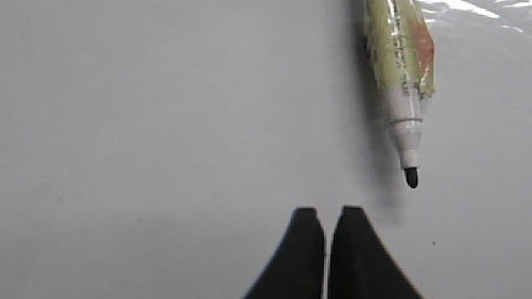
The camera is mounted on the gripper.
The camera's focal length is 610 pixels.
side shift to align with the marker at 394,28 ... Right 3.0 centimeters
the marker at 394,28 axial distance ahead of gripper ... 14.3 centimeters
